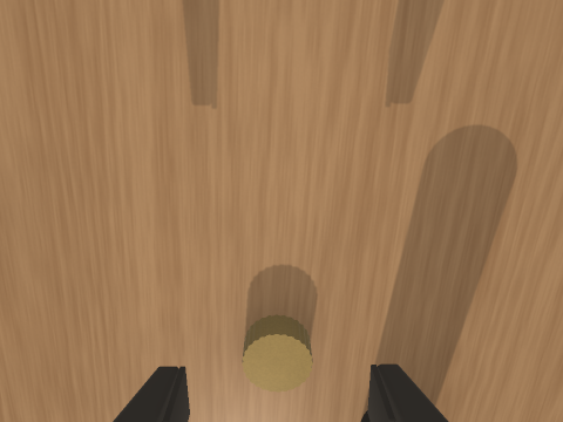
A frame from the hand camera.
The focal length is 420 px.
<question>Estimate the camera's range to the cap at (277, 353). A rough figure will do. Say it as you would aloud.</question>
<answer>six inches</answer>
<question>Determine whether point (210, 59) is positioned farther from the camera than point (438, 281). Yes or no?</question>
<answer>no</answer>
<question>distance camera point (158, 261)
A rough figure will do. Say it as you would aloud.</question>
<answer>six inches</answer>
<question>Depth to point (121, 348), please. A rough figure will do. Say it as you would aloud.</question>
<answer>six inches</answer>
<question>Depth reading at point (255, 162)? A rough figure will do. Say it as you would aloud.</question>
<answer>five inches</answer>
